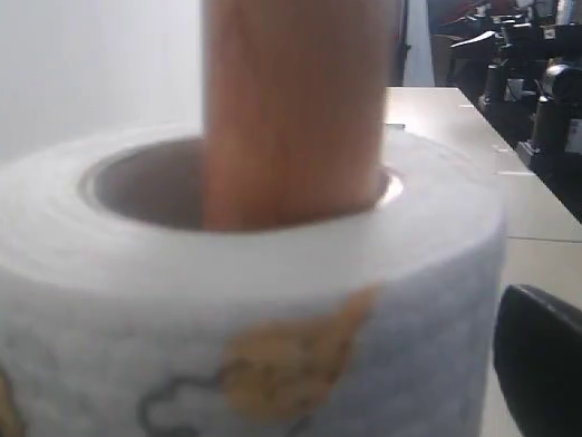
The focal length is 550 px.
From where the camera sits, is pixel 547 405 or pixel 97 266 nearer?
pixel 97 266

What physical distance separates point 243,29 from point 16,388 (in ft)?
0.154

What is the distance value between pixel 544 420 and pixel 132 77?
801mm

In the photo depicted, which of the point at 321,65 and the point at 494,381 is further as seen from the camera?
the point at 494,381

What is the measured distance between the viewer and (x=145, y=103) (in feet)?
2.855

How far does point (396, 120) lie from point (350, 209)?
1316 mm

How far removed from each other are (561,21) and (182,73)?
797mm

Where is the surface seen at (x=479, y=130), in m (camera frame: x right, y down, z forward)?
(0.422, -0.196, 1.240)

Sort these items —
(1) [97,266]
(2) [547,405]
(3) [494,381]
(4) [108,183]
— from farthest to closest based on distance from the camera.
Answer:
(3) [494,381] → (2) [547,405] → (4) [108,183] → (1) [97,266]

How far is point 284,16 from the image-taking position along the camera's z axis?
6.0 centimetres

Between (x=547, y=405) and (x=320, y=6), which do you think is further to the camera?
(x=547, y=405)

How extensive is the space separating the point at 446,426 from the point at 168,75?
947mm

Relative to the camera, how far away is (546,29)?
3.008 ft

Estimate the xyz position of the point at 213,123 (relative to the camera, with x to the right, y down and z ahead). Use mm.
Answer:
(-10, -12, 69)

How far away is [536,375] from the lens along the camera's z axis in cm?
10.9

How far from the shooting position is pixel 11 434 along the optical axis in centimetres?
6.5

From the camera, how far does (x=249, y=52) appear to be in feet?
0.203

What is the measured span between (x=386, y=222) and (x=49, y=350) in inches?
1.53

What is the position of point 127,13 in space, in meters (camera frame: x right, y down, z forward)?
(-0.232, -0.290, 0.770)

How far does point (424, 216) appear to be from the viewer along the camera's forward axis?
0.220 feet

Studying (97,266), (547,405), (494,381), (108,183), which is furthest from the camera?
(494,381)

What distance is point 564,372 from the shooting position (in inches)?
3.95

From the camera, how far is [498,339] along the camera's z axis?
0.123m
